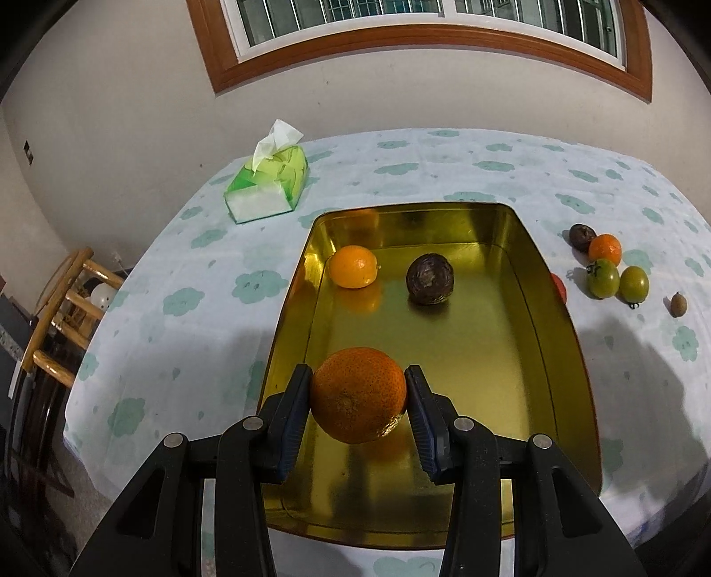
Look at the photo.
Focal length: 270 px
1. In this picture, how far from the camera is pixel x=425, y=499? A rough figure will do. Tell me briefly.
The depth is 12 centimeters.
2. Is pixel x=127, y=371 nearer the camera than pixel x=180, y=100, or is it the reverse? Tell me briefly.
Pixel x=127, y=371 is in front.
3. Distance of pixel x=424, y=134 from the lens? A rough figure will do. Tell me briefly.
About 48 centimeters.
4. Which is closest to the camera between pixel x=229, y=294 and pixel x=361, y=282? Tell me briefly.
Pixel x=361, y=282 is nearer.
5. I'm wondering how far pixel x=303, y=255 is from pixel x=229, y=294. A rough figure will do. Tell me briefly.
That's roughly 12 centimeters.
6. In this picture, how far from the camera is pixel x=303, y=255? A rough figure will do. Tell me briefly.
Estimated at 20 centimeters.
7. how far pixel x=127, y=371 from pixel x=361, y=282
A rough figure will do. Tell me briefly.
28 centimeters or so.
